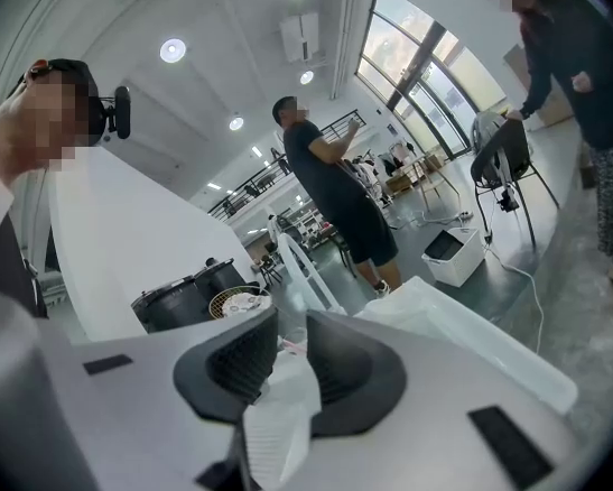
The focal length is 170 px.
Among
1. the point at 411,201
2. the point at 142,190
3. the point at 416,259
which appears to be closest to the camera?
the point at 416,259

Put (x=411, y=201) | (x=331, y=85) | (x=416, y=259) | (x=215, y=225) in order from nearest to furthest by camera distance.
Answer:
(x=416, y=259) < (x=411, y=201) < (x=215, y=225) < (x=331, y=85)

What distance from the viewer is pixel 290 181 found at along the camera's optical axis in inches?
234.04

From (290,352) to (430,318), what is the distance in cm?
37.3

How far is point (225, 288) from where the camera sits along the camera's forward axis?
1.750 m

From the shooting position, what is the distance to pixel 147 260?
168.5 cm

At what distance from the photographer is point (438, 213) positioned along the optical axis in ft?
6.338

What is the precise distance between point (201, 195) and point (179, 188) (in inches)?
43.58

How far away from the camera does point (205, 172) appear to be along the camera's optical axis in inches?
270.62

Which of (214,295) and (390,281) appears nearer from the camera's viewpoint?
(390,281)

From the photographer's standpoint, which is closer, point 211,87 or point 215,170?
point 211,87

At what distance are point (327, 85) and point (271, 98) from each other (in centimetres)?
252.5

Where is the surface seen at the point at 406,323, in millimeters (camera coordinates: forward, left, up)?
(377, -247, -194)

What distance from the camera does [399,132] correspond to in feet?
15.072

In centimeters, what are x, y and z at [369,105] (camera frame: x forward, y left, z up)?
(485.5, -236.0, 496.5)

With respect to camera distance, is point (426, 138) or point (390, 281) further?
point (426, 138)

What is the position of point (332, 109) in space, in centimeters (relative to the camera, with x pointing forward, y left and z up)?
(569.9, -113.8, 550.5)

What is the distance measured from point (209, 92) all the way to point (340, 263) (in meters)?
6.191

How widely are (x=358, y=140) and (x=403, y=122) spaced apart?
1.808 meters

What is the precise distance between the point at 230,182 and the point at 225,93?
4.537 m

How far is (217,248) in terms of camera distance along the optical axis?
337.1 centimetres

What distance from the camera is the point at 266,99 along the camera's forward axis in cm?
501.6

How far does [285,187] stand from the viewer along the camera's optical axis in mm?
6029
